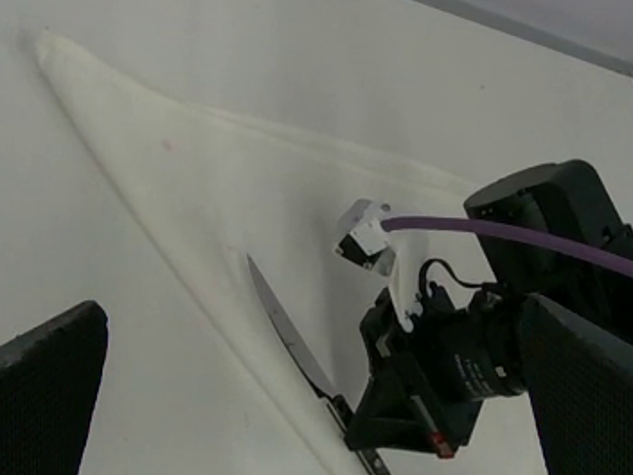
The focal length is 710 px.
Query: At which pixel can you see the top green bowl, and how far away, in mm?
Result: I don't see any top green bowl in this image.
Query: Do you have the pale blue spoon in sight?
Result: Nope
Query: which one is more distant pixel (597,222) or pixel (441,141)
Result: Pixel (441,141)
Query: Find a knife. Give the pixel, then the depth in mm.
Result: (308,360), 525mm
